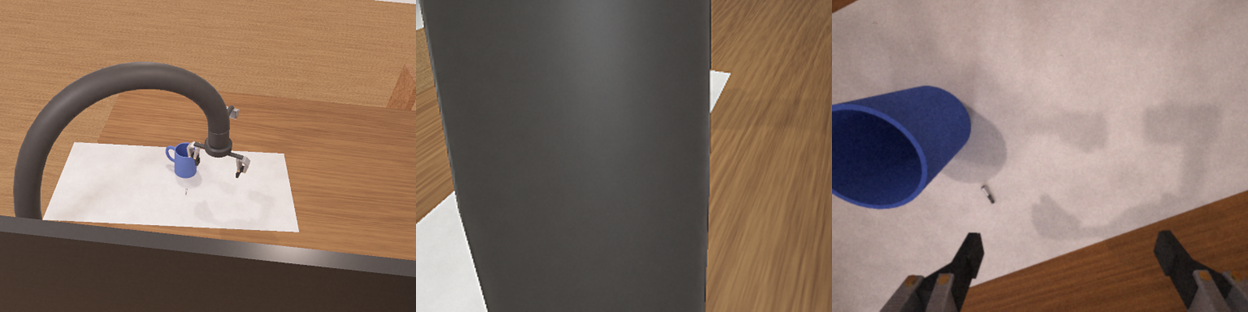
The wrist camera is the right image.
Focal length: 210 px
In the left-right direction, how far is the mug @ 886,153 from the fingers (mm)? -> left 143 millimeters
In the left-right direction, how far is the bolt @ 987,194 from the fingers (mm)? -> left 78 millimeters
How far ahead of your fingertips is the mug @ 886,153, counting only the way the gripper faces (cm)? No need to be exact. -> about 6 centimeters
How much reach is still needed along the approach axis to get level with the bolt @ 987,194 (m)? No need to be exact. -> about 0.09 meters
